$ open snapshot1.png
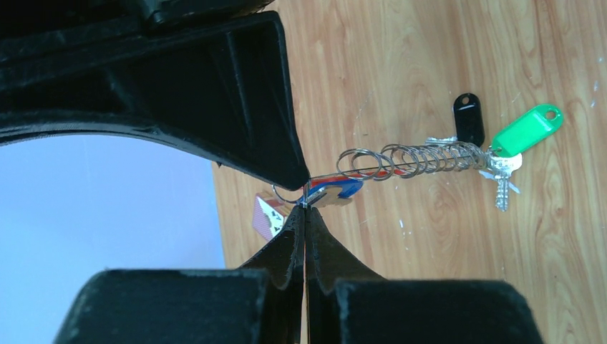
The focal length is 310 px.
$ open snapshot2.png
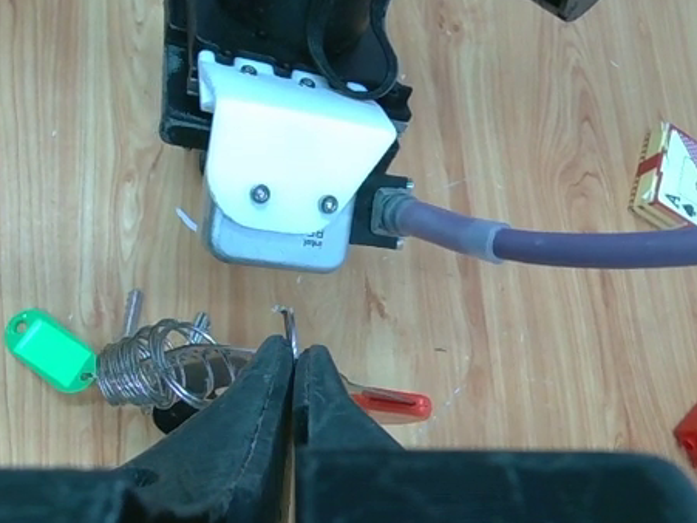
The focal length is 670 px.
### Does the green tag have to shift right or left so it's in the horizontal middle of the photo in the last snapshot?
Right.

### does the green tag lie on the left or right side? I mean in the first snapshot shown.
Right.

